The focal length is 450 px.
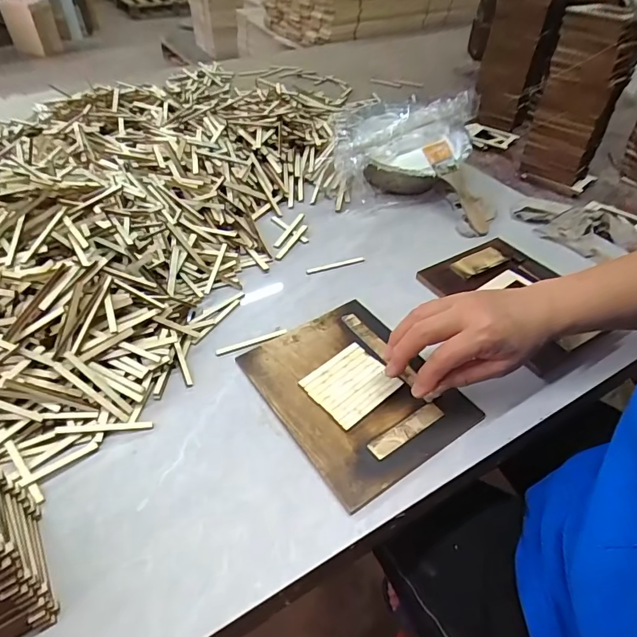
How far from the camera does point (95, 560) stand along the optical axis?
0.338m

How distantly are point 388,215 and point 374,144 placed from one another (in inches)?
4.34

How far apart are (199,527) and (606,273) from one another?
16.57 inches

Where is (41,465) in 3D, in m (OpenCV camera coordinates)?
(-0.236, 0.125, 0.387)

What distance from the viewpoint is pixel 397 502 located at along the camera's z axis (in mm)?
370

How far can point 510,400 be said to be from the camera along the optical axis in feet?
1.447

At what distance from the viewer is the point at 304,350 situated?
0.480 meters

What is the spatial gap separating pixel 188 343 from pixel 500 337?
1.024 feet

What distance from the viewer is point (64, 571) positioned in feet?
1.092

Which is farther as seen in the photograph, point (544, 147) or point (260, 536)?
point (544, 147)

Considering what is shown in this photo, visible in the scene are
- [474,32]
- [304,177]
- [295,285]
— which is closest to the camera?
[295,285]

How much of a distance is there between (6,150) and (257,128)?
40.0 centimetres

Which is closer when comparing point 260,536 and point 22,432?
point 260,536

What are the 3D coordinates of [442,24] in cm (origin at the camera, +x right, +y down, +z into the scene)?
(43.8, -103.8, 160.6)

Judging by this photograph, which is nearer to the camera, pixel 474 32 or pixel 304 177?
pixel 304 177

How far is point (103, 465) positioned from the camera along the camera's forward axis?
39.1 cm

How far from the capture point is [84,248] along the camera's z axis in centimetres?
44.7

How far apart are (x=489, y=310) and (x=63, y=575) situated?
38.5cm

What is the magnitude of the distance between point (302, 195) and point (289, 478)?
1.517ft

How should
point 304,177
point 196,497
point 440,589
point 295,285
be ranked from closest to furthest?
point 196,497 → point 440,589 → point 295,285 → point 304,177

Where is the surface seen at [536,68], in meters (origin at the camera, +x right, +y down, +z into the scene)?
(0.416, -0.478, 0.869)

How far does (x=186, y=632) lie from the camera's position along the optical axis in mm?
304

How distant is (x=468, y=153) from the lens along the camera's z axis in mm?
703
